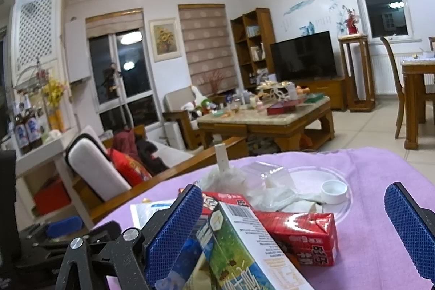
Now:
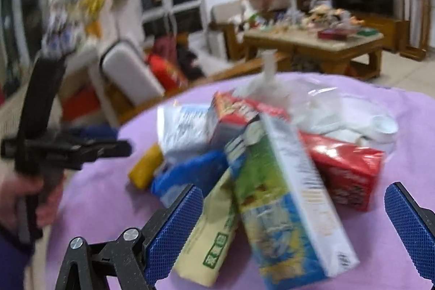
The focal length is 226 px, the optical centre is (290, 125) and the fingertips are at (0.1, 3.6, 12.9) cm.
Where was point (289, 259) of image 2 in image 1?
out of view
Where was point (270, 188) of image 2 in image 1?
[238, 262]
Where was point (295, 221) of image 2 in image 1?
[264, 283]
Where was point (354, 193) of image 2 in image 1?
[315, 253]
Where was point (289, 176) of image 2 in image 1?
[252, 250]
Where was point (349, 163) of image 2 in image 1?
[305, 230]
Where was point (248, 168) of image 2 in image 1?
[218, 249]
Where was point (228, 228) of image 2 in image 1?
out of view
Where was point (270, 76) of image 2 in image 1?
[225, 166]
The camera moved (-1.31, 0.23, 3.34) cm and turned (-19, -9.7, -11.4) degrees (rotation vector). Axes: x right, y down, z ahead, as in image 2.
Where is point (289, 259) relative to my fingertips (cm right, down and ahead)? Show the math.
In image 1: out of view, so can't triangulate
Depth ~ 11.0 cm
Right of the camera ~ -0.1 cm
Down from the camera ~ 7.4 cm
From the fingertips = (right, down, depth) - fingertips = (-0.1, 7.4, 11.0) - (0.1, 3.6, 12.9) = (-0.2, 3.8, -1.9) cm
If I closed now, would that point be between the fingertips? no
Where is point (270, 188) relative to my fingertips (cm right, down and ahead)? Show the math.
In image 1: (238, 262)
Lens distortion: too large to triangulate
Depth ~ 13.2 cm
Right of the camera = (x - centre x) * depth / focal length = (270 - 290) * 13.2 / 226 = -1.2 cm
Down from the camera = (y - centre y) * depth / focal length = (188 - 125) * 13.2 / 226 = 3.7 cm
From the fingertips = (right, down, depth) - fingertips = (-1.2, 3.7, 13.2) - (0.1, 3.6, 12.9) = (-1.3, 0.1, 0.3) cm
If I closed now, would that point be between the fingertips? yes
